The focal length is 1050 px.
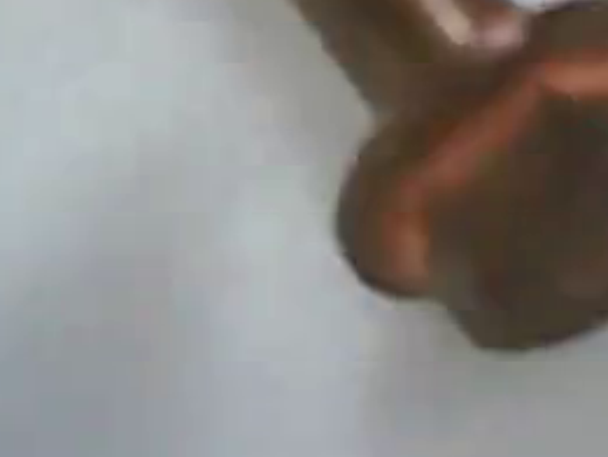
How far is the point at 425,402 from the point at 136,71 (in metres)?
0.075

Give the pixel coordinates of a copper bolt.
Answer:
(522, 164)

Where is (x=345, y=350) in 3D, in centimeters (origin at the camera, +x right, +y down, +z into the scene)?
(0.7, 2.0, 17.6)

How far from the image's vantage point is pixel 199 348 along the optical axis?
0.174 m

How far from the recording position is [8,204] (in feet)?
0.520

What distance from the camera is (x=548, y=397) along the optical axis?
0.182 metres

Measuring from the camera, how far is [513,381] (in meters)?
0.180

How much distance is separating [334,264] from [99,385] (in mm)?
45

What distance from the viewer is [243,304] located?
170 mm

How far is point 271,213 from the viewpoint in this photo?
0.162 m

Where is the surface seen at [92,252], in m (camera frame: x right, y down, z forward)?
(-0.033, 0.004, 0.164)

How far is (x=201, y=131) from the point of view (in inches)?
6.08

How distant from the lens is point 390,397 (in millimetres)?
181
